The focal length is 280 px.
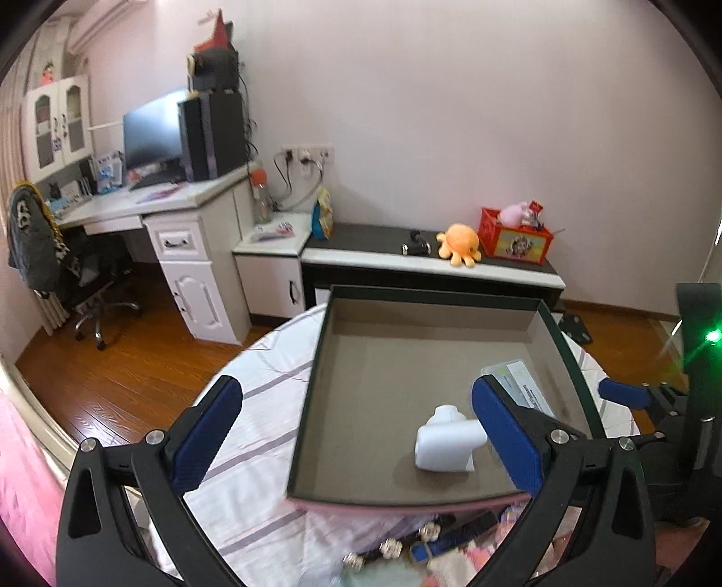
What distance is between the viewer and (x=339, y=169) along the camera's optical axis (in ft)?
3.91

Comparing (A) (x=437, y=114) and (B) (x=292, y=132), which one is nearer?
(A) (x=437, y=114)

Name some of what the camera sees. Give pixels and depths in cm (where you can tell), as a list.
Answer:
- white striped cloth (253, 428): 23.2 cm
- white plug adapter (445, 444): 18.1 cm
- office chair (67, 267)
- clear dental flosser case (522, 376)

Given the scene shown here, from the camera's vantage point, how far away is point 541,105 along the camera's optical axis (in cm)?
83.7

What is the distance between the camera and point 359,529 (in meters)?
0.16

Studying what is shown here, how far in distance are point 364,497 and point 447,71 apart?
4.477ft

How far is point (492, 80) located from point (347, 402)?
1344 mm

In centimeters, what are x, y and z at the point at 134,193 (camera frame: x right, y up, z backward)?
(-110.3, 52.1, -99.5)

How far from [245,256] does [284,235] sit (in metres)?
0.19

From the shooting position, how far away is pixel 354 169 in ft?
3.89

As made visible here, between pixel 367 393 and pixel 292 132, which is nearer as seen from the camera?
pixel 367 393

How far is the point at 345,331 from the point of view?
33.6cm

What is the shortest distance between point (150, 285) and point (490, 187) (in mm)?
2163

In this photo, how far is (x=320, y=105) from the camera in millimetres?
1011

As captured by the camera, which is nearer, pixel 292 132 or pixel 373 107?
pixel 373 107

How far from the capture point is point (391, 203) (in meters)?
1.27

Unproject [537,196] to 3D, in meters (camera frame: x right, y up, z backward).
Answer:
(0.926, 0.508, -1.120)

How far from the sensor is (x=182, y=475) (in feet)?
0.18
